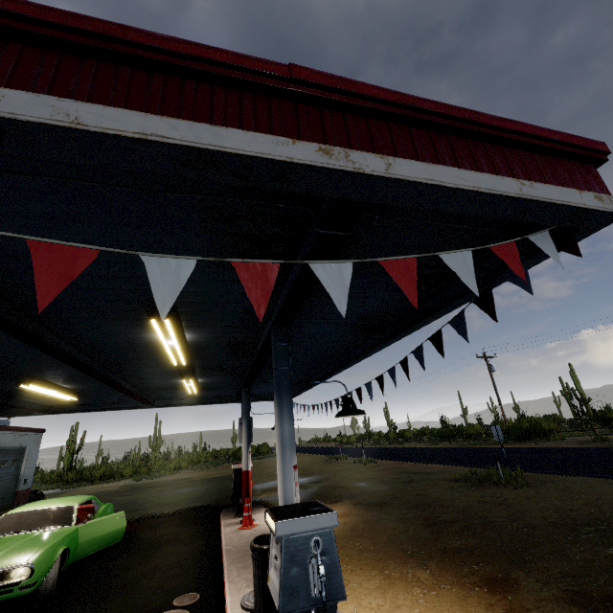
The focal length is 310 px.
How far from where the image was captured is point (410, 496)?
10.3 metres

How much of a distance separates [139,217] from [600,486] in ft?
42.0

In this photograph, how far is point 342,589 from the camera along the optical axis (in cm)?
287

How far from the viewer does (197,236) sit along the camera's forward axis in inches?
114

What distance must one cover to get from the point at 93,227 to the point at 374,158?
95.0 inches

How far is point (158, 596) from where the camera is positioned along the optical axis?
555 cm

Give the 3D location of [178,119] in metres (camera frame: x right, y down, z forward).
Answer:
(-0.73, -1.06, 1.74)

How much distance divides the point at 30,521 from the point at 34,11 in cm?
959

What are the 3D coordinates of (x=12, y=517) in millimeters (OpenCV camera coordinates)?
(-6671, 4799, 6965)

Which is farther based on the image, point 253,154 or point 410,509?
point 410,509

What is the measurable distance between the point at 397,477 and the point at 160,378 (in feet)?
38.7

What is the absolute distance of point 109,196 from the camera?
236cm

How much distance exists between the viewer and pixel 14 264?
3.08 metres

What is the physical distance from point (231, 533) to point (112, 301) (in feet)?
24.1

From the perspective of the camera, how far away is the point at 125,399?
11.9 meters

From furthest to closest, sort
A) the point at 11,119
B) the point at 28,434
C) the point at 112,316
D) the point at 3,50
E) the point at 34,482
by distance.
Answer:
the point at 34,482
the point at 28,434
the point at 112,316
the point at 3,50
the point at 11,119

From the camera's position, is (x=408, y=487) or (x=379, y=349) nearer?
(x=379, y=349)

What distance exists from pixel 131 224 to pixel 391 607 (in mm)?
6145

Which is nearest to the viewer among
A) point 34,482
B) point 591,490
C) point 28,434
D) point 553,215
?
point 553,215

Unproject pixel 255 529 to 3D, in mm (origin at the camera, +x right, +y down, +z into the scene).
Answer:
(-1394, 6057, 8336)

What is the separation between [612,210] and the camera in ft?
8.63

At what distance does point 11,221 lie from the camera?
2.52 meters
